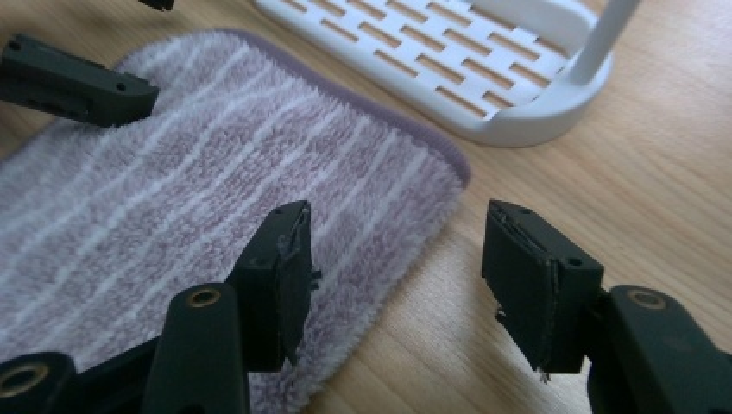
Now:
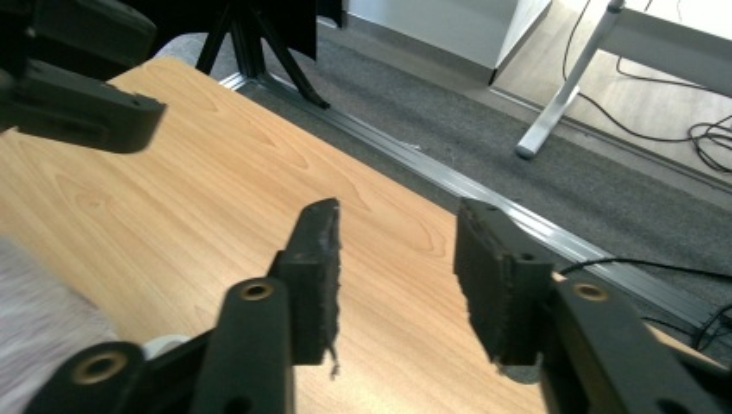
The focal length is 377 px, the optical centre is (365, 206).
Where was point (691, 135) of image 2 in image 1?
out of view
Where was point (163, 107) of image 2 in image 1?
moved
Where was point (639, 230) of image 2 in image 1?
out of view
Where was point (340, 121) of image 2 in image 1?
out of view
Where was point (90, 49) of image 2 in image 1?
moved
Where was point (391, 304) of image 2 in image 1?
out of view
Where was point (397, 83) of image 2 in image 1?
out of view
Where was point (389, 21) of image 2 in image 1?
out of view
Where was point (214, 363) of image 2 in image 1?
on the gripper
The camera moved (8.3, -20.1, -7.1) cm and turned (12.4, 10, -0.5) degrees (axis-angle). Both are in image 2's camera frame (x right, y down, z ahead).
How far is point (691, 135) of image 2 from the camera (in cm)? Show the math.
Match in image 1: out of view, so can't triangulate
Estimated depth ≈ 141.8 cm
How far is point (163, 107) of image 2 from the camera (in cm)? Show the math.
Match in image 1: it moved, so can't triangulate
Estimated depth ≈ 13.5 cm
